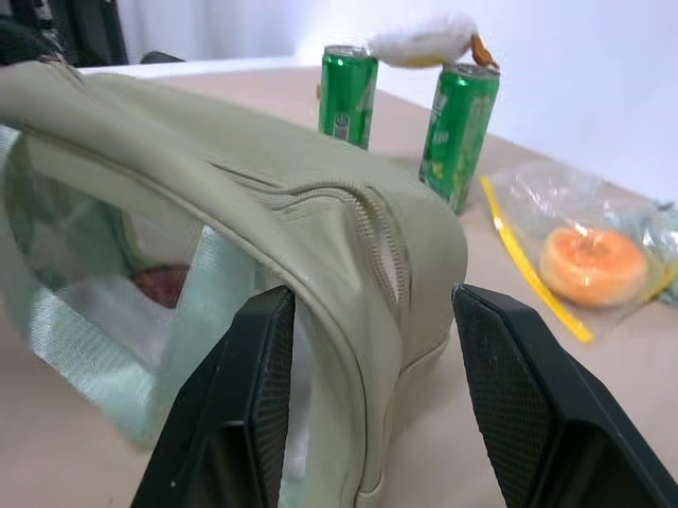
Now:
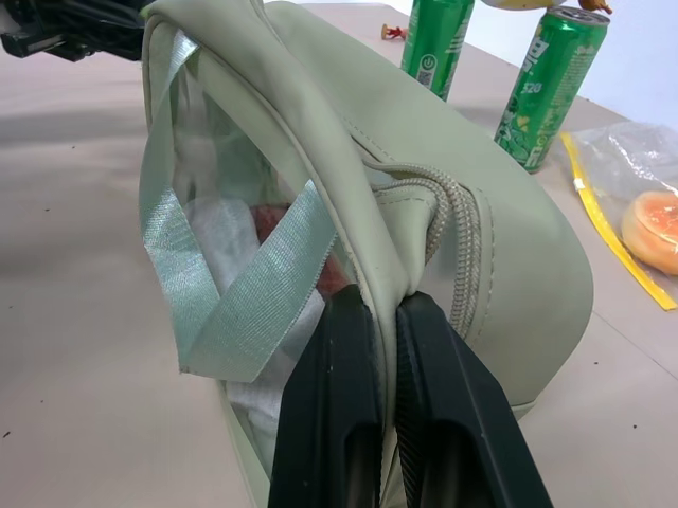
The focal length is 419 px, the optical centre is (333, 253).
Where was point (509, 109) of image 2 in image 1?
[424, 158]
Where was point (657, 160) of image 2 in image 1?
[566, 197]
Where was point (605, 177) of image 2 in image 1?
[522, 215]
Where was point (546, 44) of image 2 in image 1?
[446, 99]
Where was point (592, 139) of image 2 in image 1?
[505, 180]
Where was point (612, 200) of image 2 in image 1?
[529, 239]
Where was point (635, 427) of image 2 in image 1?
hidden
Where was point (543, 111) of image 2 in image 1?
[455, 158]
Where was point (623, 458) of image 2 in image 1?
out of view
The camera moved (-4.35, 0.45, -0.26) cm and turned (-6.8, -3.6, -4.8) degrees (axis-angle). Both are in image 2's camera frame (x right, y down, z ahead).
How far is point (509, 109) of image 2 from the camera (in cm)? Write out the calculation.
In image 1: (424, 158)
Lens distortion: small
With the camera's turn undone = (424, 158) rotated by (6.8, 3.6, 4.8) degrees = (466, 112)
Disparity in x = 466 - 509 = -43 px
Pixels from centre = 466 - 333 = 133 px
Depth = (focal length * move right - pixels from centre * move ahead) / disparity = (419 * (-4.35) - 133 * (-0.26)) / (-43) = (-1822.65 - (-34.58)) / (-43) = -1788.07 / (-43) = 41.6 cm
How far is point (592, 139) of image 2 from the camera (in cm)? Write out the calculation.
In image 1: (505, 180)
Lens distortion: small
With the camera's turn undone = (505, 180) rotated by (6.8, 3.6, 4.8) degrees = (550, 141)
Disparity in x = 550 - 592 = -42 px
Pixels from centre = 550 - 333 = 217 px
Depth = (focal length * move right - pixels from centre * move ahead) / disparity = (419 * (-4.35) - 217 * (-0.26)) / (-42) = (-1822.65 - (-56.42)) / (-42) = -1766.23 / (-42) = 42.1 cm
